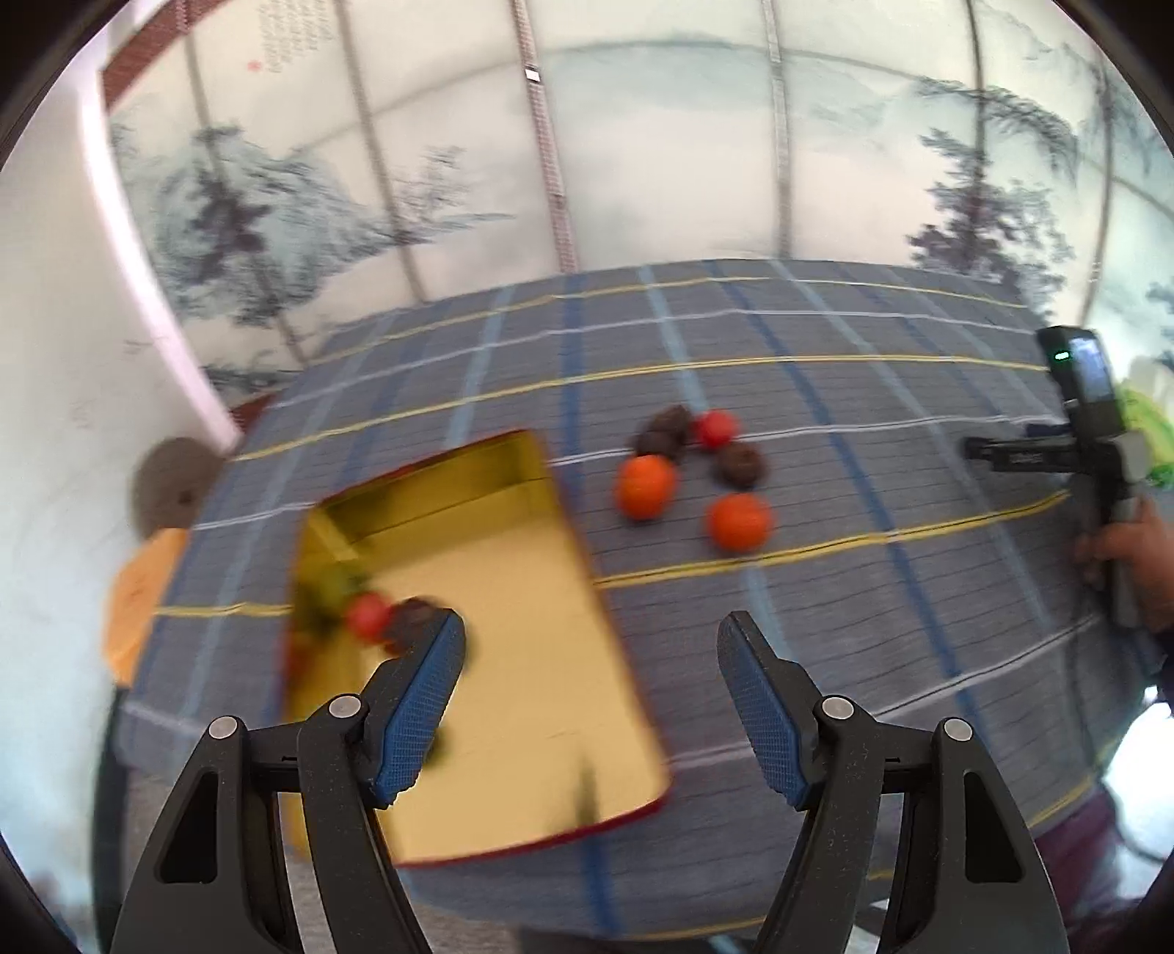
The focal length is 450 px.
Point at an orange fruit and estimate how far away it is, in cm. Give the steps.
Position in the image: (646, 481)
Edge pixels: (645, 455), (645, 519)
Apparent size = 519 − 455 = 64 px
Actual size ≈ 3.9 cm
Distance from the camera = focal length × actual size / apparent size = 450 × 3.9 / 64 = 27.4 cm
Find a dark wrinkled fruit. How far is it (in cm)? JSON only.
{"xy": [739, 465], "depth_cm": 28.4}
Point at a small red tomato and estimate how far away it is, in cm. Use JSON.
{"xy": [368, 614], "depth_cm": 23.2}
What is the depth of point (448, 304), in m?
0.626
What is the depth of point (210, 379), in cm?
121.2
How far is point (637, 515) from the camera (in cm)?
27.4
